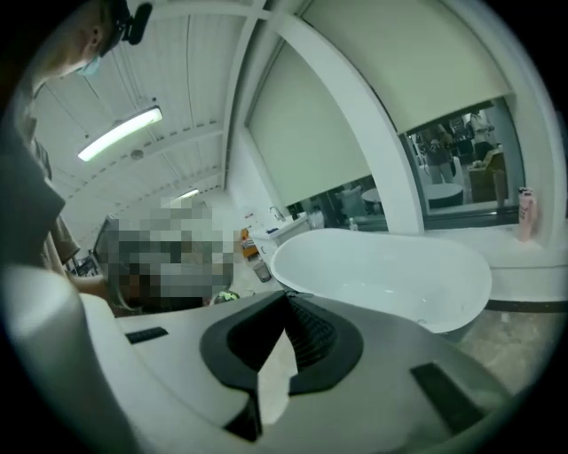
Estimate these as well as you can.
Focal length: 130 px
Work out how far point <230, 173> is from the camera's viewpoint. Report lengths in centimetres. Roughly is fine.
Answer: I'd say 352 cm.
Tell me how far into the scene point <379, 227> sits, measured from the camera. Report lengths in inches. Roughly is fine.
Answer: 46 in, roughly.
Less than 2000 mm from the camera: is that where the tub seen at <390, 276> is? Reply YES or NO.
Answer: YES
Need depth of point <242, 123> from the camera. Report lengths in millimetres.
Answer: Its depth is about 1881 mm.
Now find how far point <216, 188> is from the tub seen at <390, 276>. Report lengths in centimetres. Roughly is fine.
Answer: It comes to 590 cm.
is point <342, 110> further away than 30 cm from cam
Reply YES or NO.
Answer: YES
